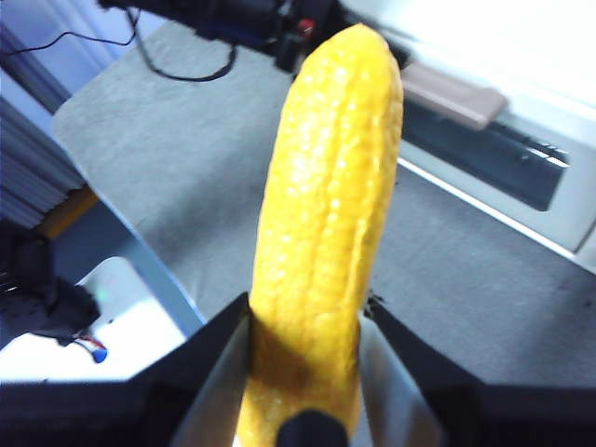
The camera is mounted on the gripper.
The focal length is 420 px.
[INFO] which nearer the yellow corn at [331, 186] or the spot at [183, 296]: yellow corn at [331, 186]
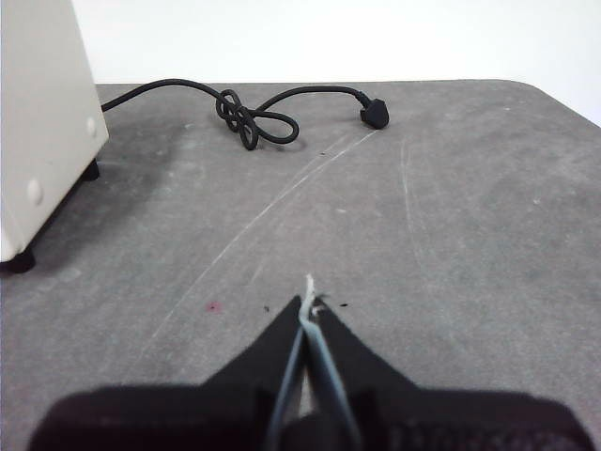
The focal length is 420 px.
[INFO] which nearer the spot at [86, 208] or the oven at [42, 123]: oven at [42, 123]
